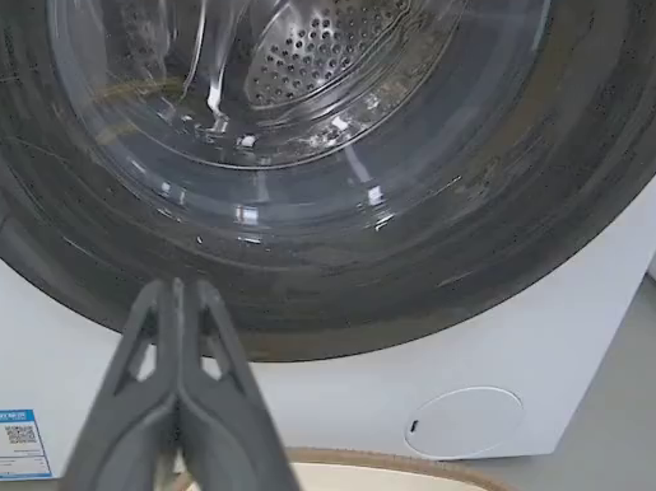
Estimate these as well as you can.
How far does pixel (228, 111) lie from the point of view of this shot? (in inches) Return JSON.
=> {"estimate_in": 17.9}
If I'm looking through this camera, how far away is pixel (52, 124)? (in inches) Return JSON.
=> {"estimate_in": 15.1}
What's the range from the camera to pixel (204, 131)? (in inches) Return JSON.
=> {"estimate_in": 18.0}
